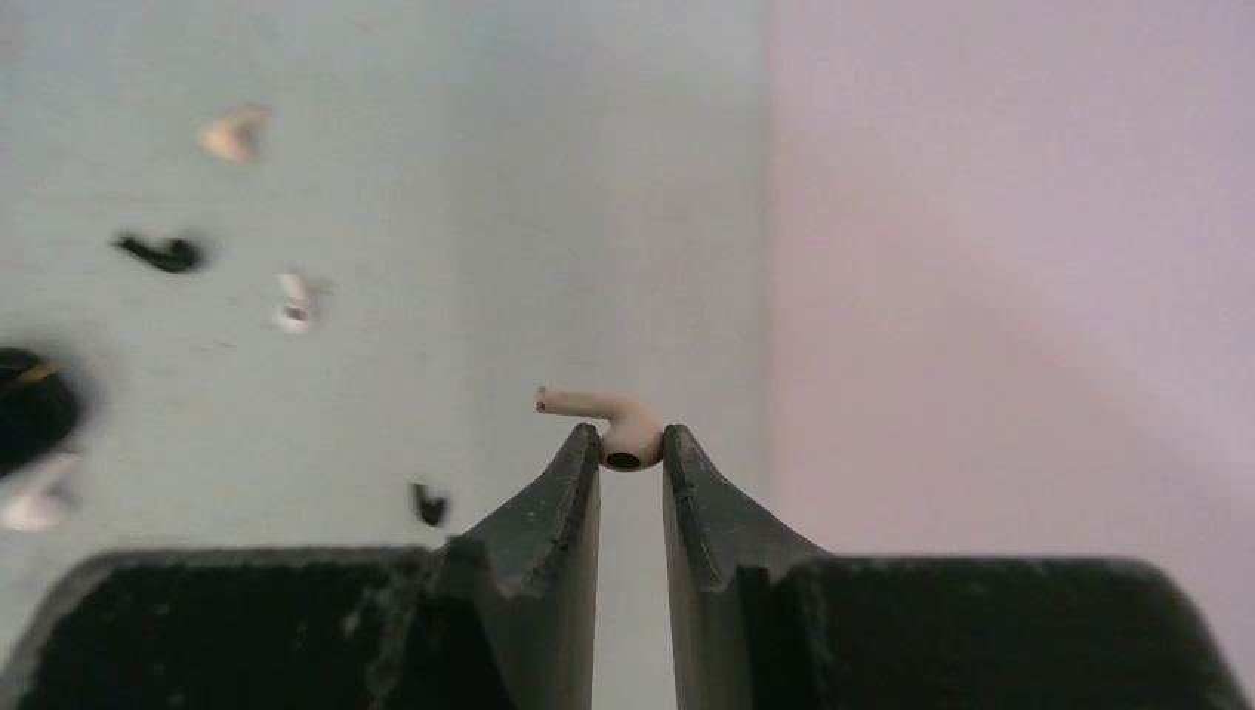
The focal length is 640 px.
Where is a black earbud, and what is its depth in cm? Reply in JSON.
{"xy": [176, 259], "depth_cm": 27.7}
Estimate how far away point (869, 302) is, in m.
0.587
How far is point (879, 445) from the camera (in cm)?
60.6
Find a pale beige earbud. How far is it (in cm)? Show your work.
Position in the image: (228, 136)
Opposite edges: (222, 158), (241, 109)
Size in pixels = √((241 - 222)² + (158 - 109)²) = 53 px
Actual size ≈ 2.5 cm
Distance = focal length × actual size / size in pixels = 640 × 2.5 / 53 = 30.2 cm
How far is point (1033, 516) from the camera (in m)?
0.526
